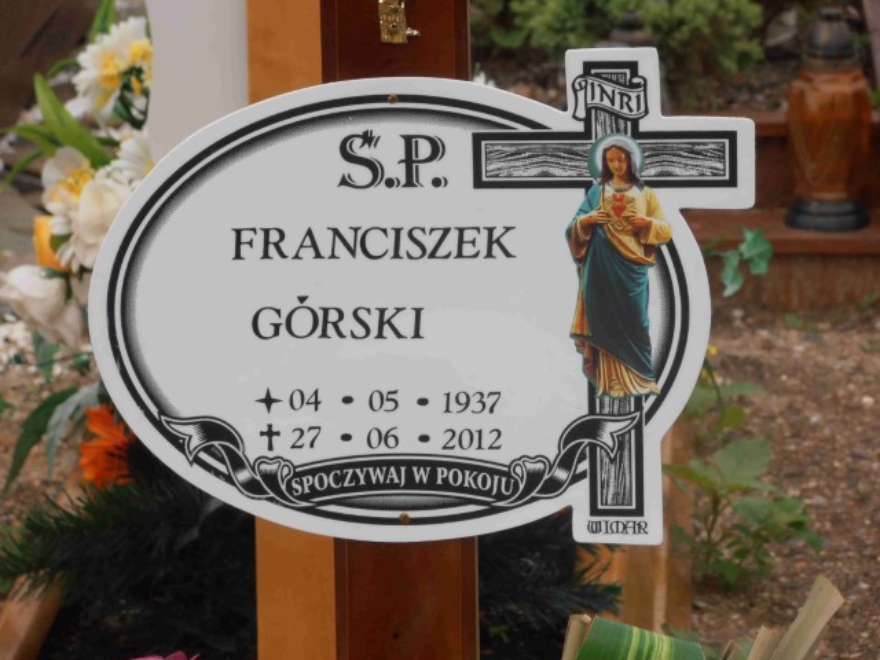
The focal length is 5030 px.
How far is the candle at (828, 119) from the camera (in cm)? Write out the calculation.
Endpoints: (831, 7), (826, 232)
Real size ≈ 29.4 cm
Size in pixels = √((831 − 826)² + (232 − 7)²) = 225 px
Distance = focal length × real size / size in pixels = 5030 × 29.4 / 225 = 657.3 cm
